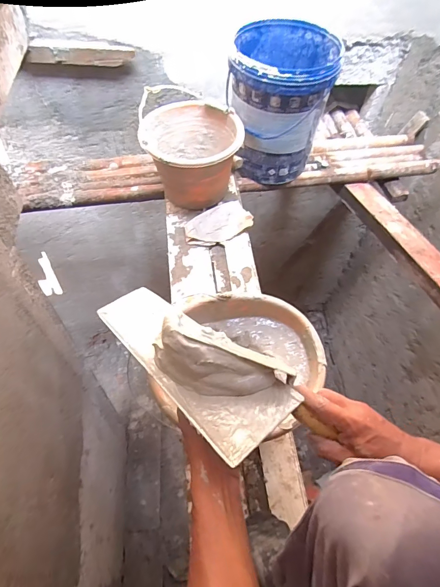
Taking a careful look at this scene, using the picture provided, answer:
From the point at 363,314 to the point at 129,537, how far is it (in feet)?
5.444

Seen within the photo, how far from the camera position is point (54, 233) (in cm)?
178.1

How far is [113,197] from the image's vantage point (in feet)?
3.542

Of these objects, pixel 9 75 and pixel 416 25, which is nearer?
pixel 9 75

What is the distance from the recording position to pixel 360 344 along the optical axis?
208.5 cm

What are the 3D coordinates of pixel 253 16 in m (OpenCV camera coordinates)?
(0.129, -1.064, 1.381)

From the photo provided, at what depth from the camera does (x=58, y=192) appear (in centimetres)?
107.1

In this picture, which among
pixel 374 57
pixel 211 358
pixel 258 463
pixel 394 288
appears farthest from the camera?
pixel 394 288

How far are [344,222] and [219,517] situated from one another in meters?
1.734

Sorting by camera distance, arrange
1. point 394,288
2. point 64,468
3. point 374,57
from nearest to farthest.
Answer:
point 64,468 < point 374,57 < point 394,288

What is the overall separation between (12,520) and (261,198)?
4.886 ft

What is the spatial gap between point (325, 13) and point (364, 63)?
1.003 feet

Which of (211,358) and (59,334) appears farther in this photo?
(59,334)

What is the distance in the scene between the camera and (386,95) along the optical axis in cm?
131.9

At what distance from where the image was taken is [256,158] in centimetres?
106.9

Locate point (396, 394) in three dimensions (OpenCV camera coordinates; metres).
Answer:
(0.853, 0.485, 1.734)

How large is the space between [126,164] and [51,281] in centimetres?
105.5

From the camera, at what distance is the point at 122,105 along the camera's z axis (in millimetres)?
1277

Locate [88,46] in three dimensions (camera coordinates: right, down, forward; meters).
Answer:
(-0.405, -0.759, 1.106)

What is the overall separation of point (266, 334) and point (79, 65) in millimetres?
1100

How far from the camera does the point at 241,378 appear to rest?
1.283 ft

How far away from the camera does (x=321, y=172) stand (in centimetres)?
114.4

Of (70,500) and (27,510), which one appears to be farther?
(70,500)
